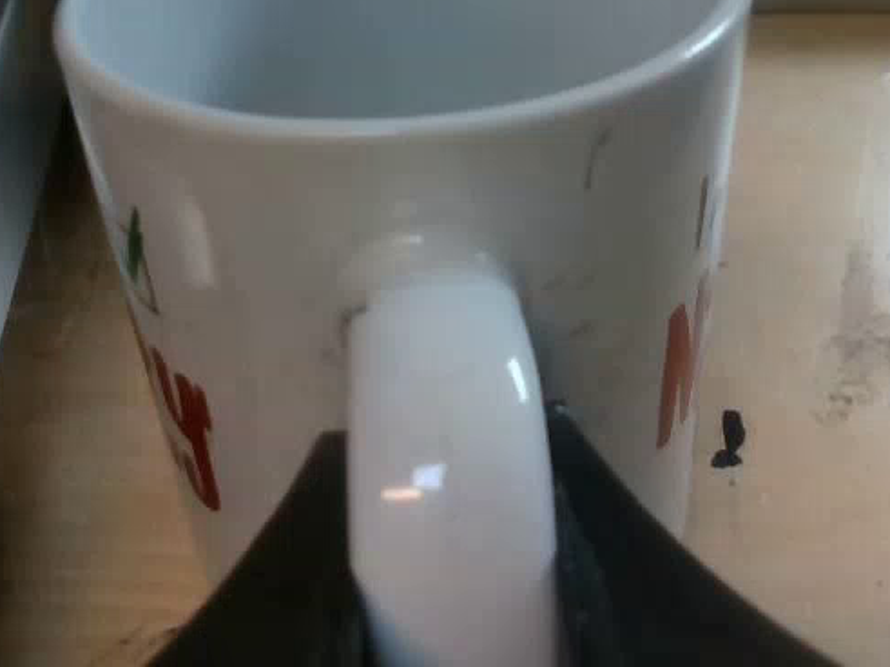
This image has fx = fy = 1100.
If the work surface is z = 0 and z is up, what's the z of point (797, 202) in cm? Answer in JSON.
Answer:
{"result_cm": 0}
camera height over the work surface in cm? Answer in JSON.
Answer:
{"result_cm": 18}
